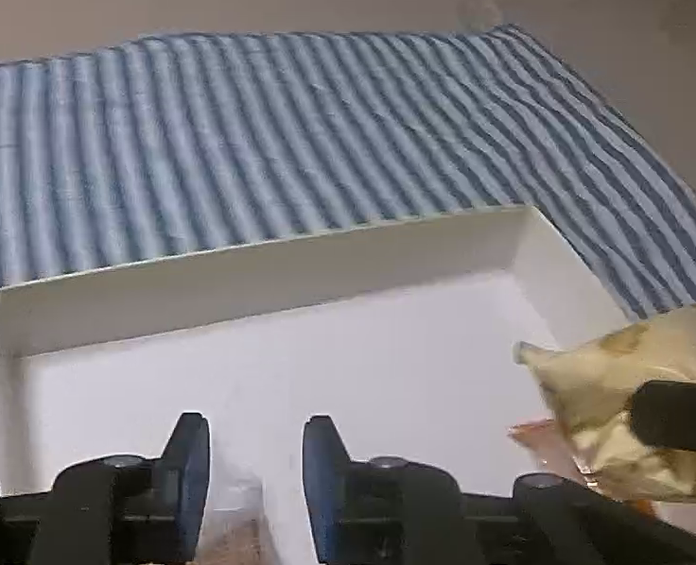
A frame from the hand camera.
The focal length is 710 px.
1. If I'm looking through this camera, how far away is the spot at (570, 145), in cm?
57.3
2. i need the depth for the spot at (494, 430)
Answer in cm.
36.6
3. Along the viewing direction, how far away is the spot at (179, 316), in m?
0.364
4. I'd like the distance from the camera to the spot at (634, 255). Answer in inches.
19.9
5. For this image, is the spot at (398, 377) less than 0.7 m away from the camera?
Yes.
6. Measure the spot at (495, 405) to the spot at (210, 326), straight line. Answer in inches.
6.3
